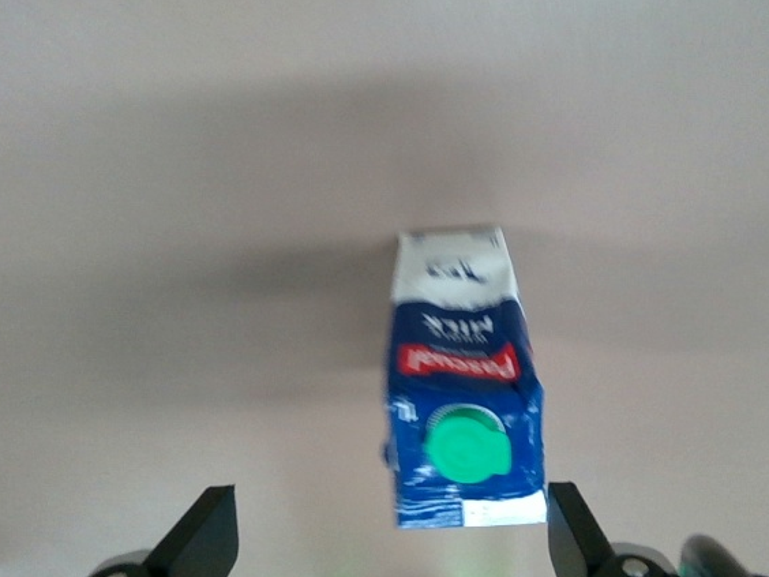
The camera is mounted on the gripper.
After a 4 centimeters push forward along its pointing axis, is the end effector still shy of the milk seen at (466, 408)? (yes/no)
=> yes
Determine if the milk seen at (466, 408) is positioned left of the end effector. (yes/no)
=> no
